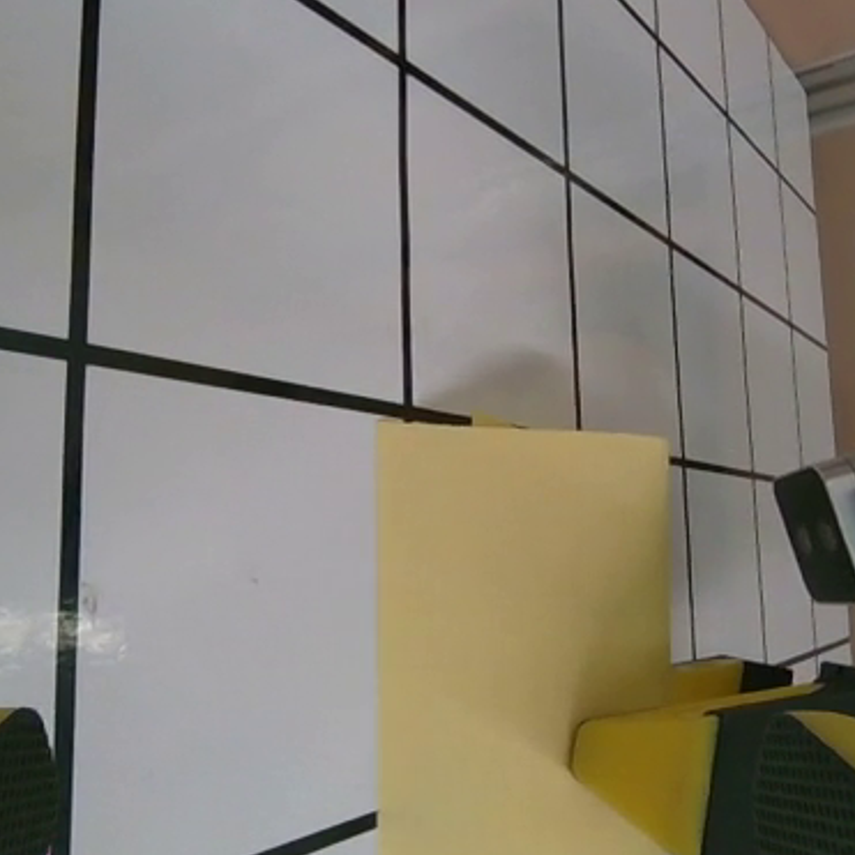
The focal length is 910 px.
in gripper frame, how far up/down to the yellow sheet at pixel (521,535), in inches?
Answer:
2.7 inches down
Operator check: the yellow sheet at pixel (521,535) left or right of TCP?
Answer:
right
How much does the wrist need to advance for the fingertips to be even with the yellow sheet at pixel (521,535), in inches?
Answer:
~5.6 inches
